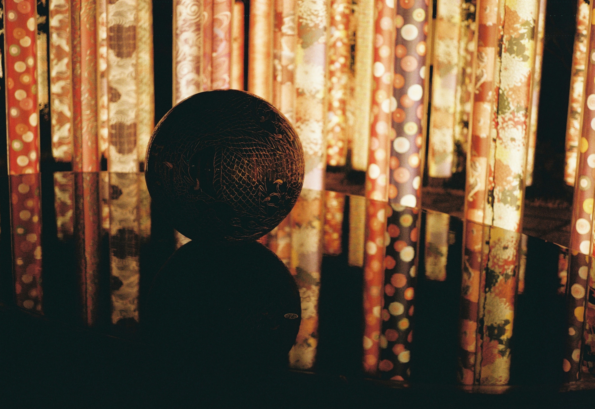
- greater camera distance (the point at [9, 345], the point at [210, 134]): point at [210, 134]
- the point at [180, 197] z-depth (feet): 6.0
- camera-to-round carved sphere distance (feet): 5.8
